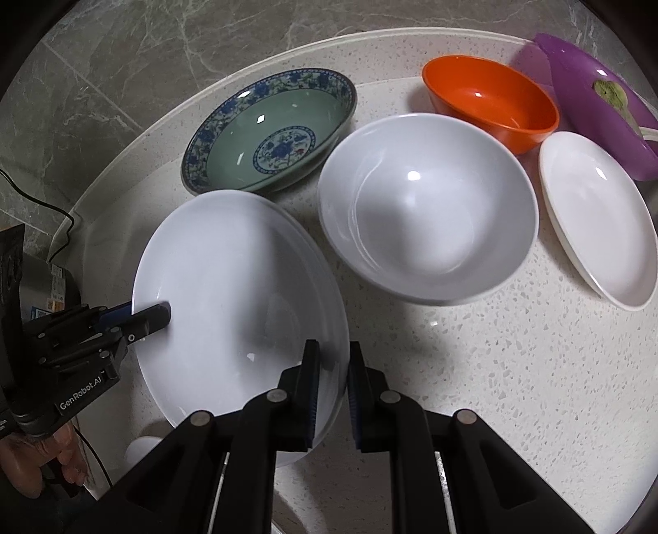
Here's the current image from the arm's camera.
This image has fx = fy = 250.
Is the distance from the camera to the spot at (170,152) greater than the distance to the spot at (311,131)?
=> yes
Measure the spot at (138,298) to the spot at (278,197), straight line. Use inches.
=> Around 5.3in, point to point.
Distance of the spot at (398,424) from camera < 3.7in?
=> yes
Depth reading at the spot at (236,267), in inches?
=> Around 6.4in.
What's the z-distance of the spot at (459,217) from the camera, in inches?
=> That's 5.1in.
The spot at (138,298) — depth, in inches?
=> 5.7in.
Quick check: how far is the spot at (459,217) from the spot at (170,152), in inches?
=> About 13.1in, straight-line.
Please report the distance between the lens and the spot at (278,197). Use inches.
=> 7.3in or so.
